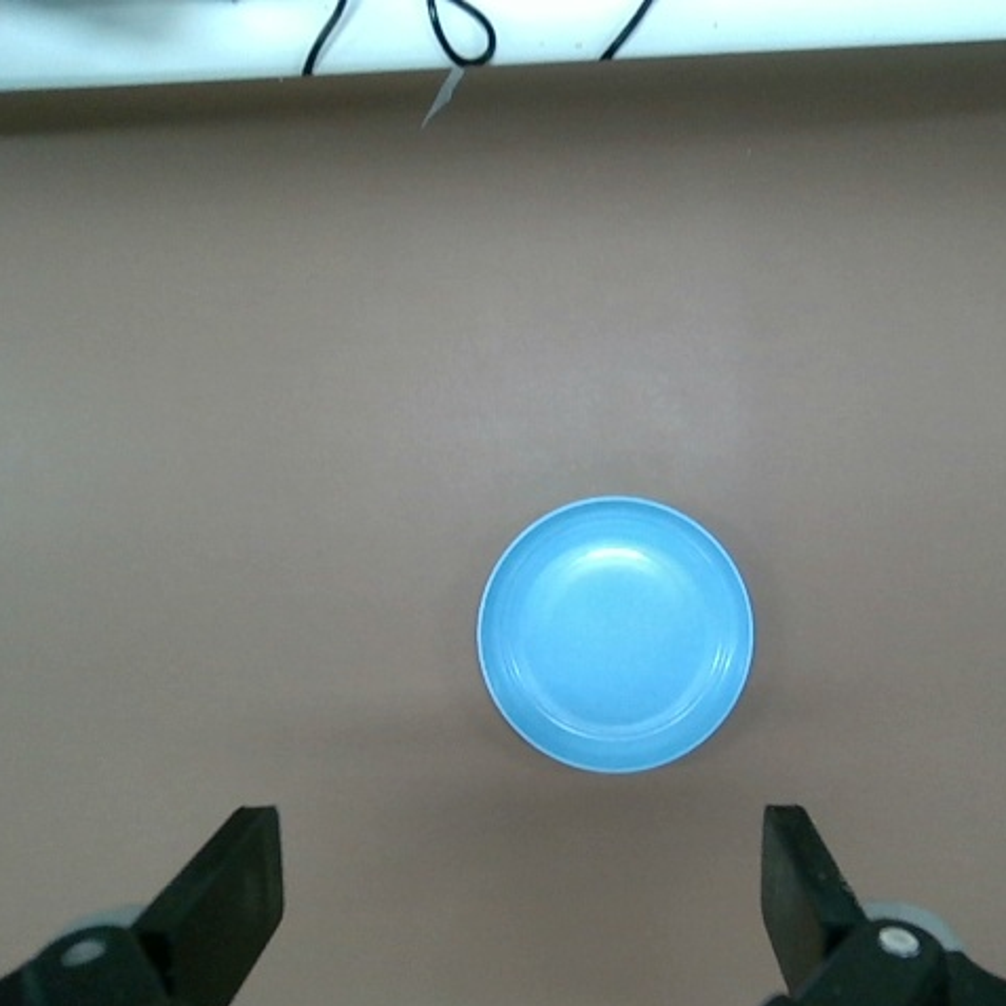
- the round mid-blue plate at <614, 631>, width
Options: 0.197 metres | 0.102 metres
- 0.197 metres
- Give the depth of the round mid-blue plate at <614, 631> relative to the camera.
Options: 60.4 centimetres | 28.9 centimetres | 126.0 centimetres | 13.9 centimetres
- 60.4 centimetres
